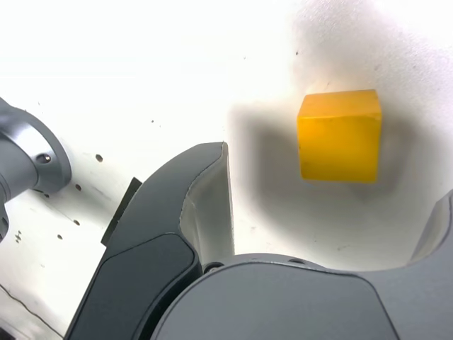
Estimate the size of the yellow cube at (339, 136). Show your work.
True span: about 5.3 cm
Opposite edges: (339, 92), (339, 180)
Span in the image = 180 - 92 = 88 px
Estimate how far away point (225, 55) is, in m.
0.183
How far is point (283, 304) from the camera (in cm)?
5.3
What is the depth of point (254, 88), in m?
0.187
